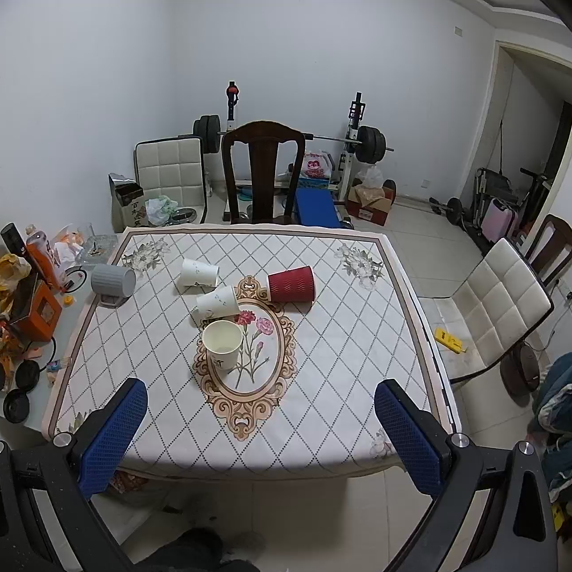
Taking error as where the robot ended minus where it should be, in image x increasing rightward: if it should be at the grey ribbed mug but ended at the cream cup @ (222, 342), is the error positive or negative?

positive

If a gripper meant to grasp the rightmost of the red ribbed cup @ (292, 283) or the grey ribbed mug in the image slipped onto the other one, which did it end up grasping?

the grey ribbed mug

